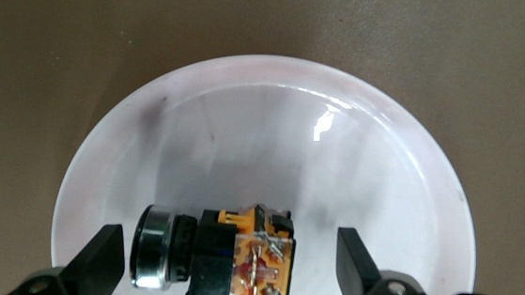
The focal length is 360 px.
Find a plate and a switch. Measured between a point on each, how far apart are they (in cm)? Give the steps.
Plate: pixel (265, 131), depth ≈ 16.4 cm
Switch: pixel (238, 257), depth ≈ 14.7 cm
Offset in the image plane ≈ 5.1 cm
Depth offset = 16.4 - 14.7 = 1.7 cm
Total distance = √(offset in the image plane² + depth offset²) = √(5.1² + 1.7²) = 5.4 cm
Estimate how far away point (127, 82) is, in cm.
16.9
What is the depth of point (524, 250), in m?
0.17
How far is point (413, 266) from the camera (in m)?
0.17
